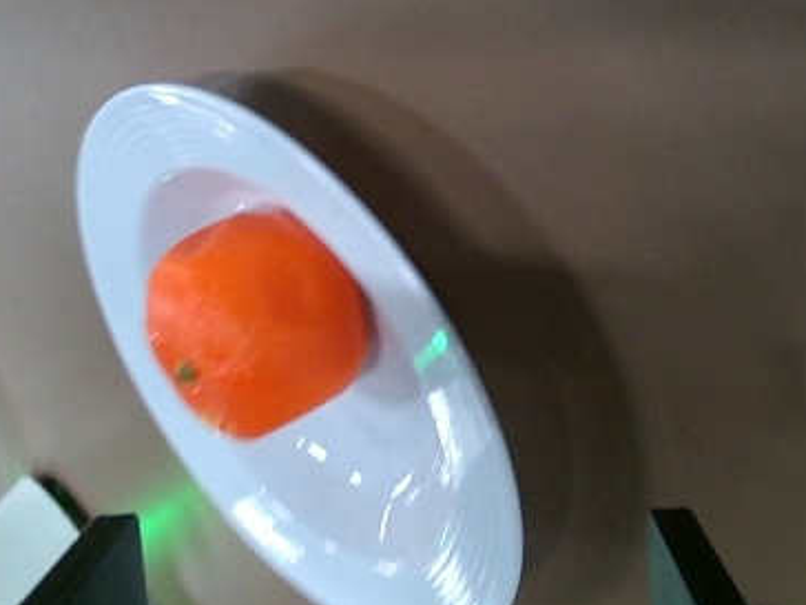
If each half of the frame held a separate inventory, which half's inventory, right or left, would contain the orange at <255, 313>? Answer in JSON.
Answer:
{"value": "left"}
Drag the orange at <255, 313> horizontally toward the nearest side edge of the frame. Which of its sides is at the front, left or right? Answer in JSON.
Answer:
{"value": "left"}
